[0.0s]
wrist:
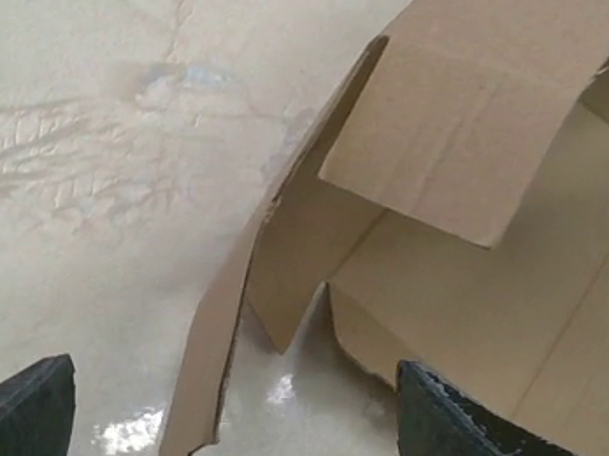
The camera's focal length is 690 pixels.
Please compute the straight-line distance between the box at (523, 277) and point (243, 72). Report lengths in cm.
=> 15.3 centimeters
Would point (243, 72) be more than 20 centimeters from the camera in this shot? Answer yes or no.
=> Yes
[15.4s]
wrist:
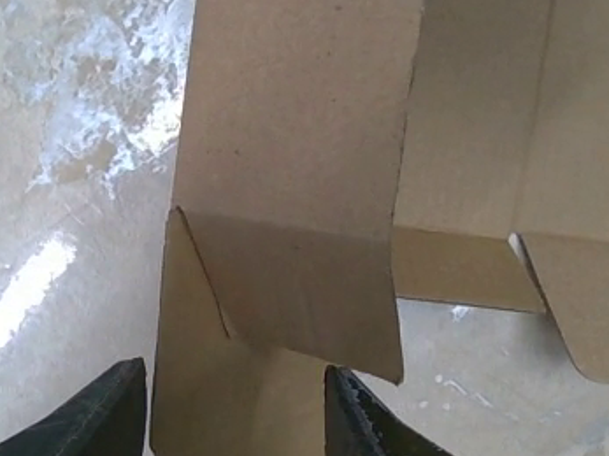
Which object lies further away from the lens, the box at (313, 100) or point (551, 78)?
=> Point (551, 78)
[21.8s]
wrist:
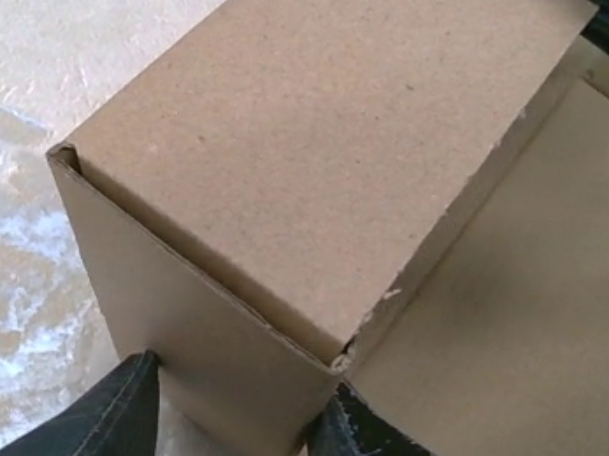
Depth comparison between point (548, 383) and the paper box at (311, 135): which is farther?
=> Point (548, 383)
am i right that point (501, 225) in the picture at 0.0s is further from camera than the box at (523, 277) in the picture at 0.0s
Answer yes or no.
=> No
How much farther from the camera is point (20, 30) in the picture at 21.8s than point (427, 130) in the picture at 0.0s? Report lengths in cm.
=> 4.8 centimeters
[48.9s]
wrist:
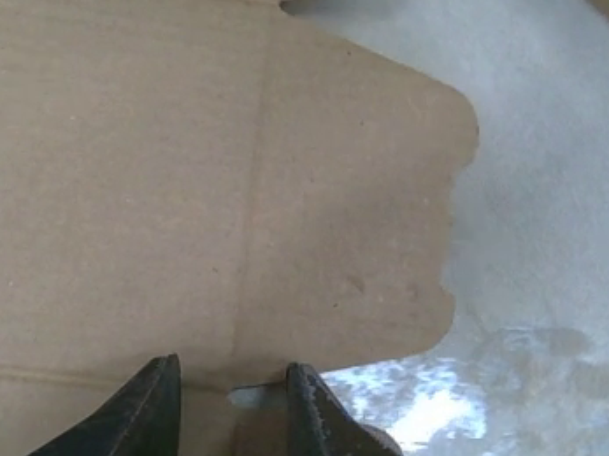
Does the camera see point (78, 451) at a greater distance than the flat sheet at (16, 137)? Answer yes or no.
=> No
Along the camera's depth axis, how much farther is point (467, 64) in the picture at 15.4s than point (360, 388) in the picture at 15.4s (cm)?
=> 9.7 centimeters
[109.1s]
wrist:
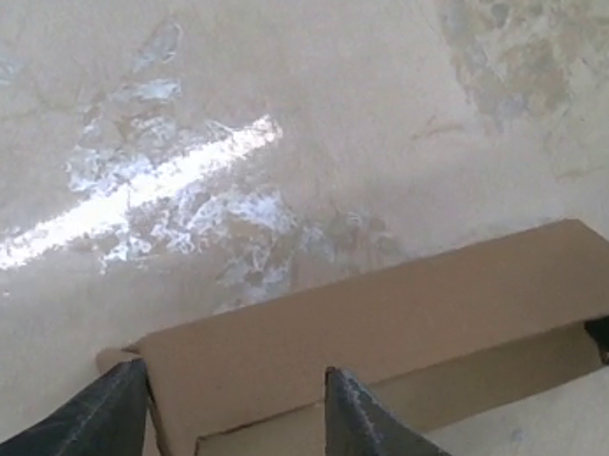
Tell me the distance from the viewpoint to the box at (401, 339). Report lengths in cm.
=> 22.4 centimeters
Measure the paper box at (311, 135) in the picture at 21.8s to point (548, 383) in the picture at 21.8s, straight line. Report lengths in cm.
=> 13.0 centimeters
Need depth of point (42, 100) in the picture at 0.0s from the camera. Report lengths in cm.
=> 27.8 centimeters
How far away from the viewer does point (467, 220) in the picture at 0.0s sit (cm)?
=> 15.3 centimeters
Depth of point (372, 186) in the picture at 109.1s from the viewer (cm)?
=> 34.8 centimeters
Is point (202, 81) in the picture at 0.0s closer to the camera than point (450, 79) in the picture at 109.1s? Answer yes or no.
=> Yes
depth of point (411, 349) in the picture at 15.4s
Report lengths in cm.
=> 22.6 centimeters
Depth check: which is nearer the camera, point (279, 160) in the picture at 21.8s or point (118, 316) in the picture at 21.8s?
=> Point (279, 160) in the picture at 21.8s
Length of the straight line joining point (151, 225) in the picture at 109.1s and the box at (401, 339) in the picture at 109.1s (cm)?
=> 13.0 centimeters
